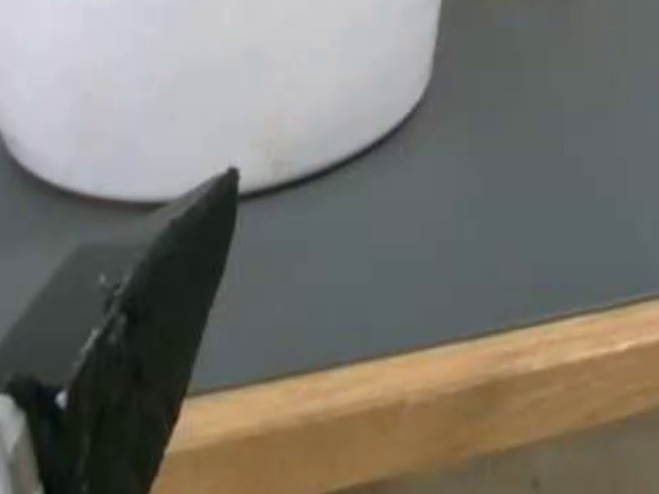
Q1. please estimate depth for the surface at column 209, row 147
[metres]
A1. 0.250

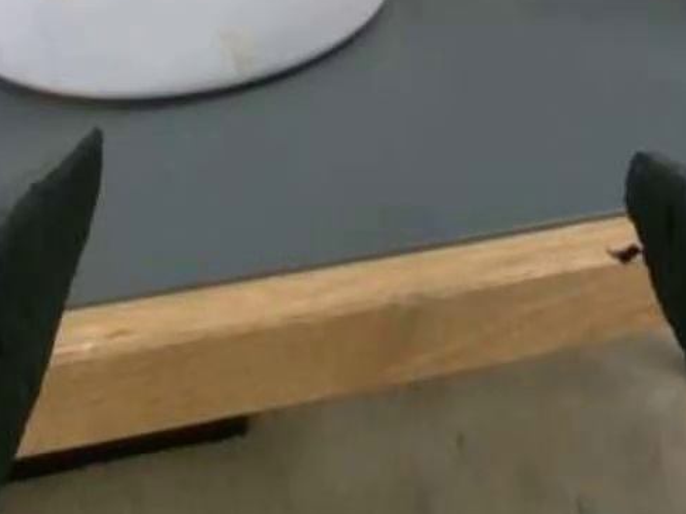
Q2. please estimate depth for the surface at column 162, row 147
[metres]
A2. 0.223

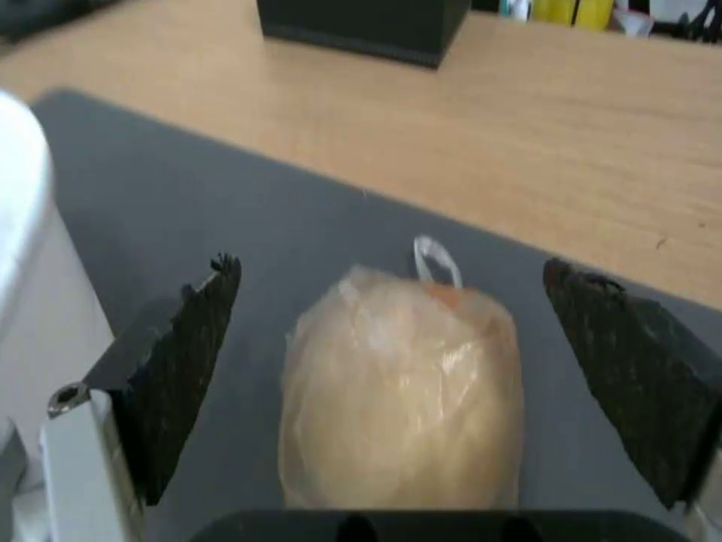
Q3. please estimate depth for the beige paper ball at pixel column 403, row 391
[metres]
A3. 0.101

